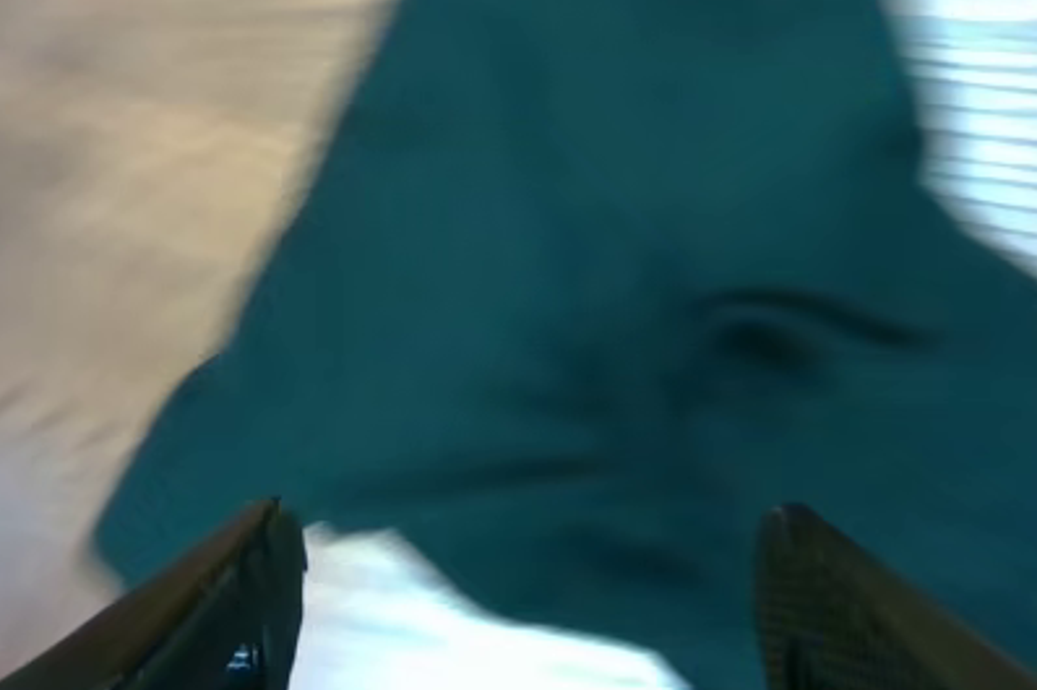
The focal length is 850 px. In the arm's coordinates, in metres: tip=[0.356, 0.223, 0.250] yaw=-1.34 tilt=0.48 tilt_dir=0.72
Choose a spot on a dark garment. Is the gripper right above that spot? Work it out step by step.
Dark garment: pixel (631, 316)
Where the gripper would land: (676, 317)
Offset right in the picture ≈ -0.017 m
Offset up in the picture ≈ 0.000 m
Picture right, in the arm's axes = (cos(yaw), sin(yaw)) = (cos(-1.34), sin(-1.34)) = (0.229, -0.973)
Picture up, in the arm's axes = (-sin(yaw), cos(yaw)) = (0.973, 0.229)
Move = offset right * picture right + offset up * picture up = -0.017 * (0.229, -0.973) + 0.000 * (0.973, 0.229) = (-0.004, 0.017) m
Goal = tip + move = (0.356, 0.223) + (-0.004, 0.017) = (0.352, 0.240) m
Distance to move = sqrt((-0.004)^2 + 0.017^2) = 0.017 m
Lined up (within 0.02 m)? 0.017 < 0.02, so yes
